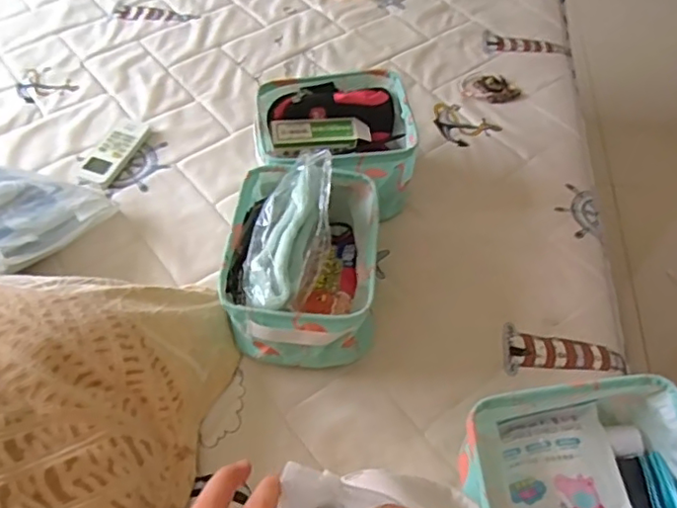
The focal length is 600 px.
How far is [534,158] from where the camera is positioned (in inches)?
35.22

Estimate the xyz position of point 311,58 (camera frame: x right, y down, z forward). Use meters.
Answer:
(-0.047, -0.338, 1.032)

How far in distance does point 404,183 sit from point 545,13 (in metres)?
0.570

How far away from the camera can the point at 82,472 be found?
20.09 inches

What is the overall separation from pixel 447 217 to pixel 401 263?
0.353 ft

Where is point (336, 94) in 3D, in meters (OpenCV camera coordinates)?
(-0.003, -0.218, 0.814)

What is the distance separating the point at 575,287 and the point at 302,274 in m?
0.366

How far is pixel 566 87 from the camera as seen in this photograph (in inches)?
39.70

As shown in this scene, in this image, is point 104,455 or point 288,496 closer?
point 288,496

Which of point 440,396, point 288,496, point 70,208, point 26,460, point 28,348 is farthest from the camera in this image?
point 70,208

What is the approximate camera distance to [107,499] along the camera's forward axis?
51.1cm

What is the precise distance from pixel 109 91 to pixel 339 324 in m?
0.628

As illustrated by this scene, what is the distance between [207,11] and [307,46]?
22.2 centimetres

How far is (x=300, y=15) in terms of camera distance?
3.639 ft

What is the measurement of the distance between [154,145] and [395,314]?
1.496 feet

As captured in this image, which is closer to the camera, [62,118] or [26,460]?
[26,460]

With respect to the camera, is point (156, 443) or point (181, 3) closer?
point (156, 443)

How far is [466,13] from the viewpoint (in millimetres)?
1122

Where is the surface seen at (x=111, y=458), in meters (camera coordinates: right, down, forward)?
(-0.202, 0.181, 0.529)

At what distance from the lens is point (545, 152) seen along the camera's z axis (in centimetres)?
89.8

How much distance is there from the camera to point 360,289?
2.161 ft

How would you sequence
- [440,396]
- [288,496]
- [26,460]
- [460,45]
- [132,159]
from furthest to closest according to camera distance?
1. [460,45]
2. [132,159]
3. [440,396]
4. [26,460]
5. [288,496]

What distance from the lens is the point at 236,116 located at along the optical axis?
0.951 metres
